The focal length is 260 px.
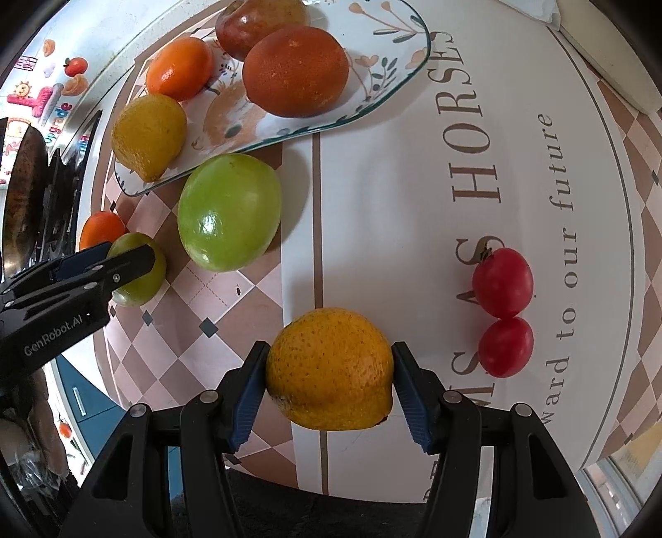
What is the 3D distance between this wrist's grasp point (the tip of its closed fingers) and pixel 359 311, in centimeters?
2.6

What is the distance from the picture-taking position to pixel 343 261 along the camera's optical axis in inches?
5.33

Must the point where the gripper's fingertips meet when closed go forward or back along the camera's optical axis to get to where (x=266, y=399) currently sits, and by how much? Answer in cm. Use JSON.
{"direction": "forward", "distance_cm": 2.7}

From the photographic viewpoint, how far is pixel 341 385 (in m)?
0.09

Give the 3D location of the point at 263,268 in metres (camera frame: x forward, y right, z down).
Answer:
(0.149, -0.039, -0.008)

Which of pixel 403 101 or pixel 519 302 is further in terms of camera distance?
pixel 403 101

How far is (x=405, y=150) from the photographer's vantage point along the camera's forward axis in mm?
122

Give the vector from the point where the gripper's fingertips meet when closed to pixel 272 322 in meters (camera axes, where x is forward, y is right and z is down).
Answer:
(0.020, -0.035, -0.012)

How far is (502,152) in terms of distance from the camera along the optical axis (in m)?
0.11

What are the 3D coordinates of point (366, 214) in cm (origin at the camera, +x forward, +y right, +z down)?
(13.1, 2.0, -3.5)

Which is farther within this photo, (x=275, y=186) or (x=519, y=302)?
(x=275, y=186)

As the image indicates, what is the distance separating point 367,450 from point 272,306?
0.363 feet

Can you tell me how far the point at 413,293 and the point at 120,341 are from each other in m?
0.30

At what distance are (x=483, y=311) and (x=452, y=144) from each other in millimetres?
92

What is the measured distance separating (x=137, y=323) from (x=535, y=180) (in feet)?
1.08

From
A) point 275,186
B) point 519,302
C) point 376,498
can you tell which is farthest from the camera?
point 376,498

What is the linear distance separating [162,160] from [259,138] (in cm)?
7.7

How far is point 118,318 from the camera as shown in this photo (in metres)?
0.21

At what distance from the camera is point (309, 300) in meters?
0.14

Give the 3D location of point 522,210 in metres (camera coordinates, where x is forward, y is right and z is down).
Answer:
(0.106, 0.105, -0.038)

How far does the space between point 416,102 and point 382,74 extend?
0.084ft

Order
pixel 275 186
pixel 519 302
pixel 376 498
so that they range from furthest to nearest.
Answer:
pixel 376 498
pixel 275 186
pixel 519 302

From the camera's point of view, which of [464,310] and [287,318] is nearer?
[464,310]

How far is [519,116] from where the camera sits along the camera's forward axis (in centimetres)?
9.9

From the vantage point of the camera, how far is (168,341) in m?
0.18

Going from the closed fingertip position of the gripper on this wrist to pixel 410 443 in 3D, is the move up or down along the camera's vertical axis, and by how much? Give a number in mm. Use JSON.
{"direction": "down", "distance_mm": 63}

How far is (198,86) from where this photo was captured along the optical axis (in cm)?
14.0
